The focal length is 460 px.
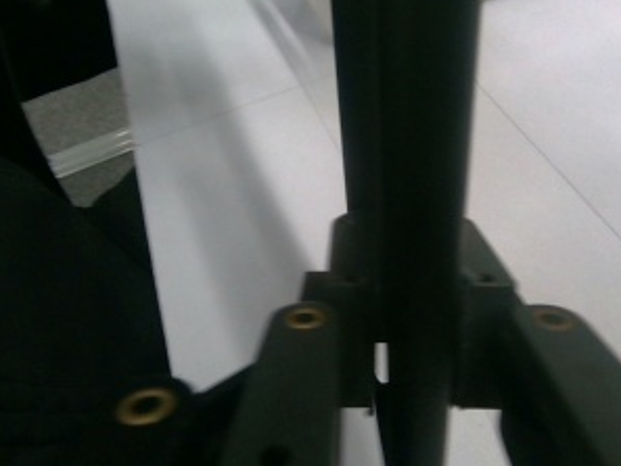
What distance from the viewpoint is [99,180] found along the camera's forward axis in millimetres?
1308

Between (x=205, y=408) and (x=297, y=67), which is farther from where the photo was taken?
(x=297, y=67)

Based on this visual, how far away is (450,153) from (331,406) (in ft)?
0.119

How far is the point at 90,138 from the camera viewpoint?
1.384 meters

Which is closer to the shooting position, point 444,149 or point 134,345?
point 444,149

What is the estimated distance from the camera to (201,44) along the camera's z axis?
0.326 m

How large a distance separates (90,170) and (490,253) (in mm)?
1413

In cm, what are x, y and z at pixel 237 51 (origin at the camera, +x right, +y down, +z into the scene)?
(-4.9, -12.5, 31.6)

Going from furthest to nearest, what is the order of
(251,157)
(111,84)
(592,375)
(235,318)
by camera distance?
(111,84)
(251,157)
(235,318)
(592,375)

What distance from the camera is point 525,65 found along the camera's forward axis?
25.9 cm

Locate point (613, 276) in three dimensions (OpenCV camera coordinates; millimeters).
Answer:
(129, 19, 181)

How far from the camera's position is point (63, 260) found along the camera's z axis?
238mm

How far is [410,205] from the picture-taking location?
6.4 centimetres

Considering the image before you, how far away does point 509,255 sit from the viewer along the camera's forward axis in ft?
0.642

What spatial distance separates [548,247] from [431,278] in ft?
0.504

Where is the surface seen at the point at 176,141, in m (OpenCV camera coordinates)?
(-0.078, -0.055, 0.277)

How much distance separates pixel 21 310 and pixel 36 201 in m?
0.072

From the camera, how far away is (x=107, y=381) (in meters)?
0.212

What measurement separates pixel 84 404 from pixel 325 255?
0.119 m

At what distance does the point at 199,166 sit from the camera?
0.263 m

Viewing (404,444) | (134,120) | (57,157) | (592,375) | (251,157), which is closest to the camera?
(592,375)

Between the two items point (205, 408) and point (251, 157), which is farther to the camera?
point (251, 157)

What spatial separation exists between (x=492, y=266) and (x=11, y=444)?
0.184 metres
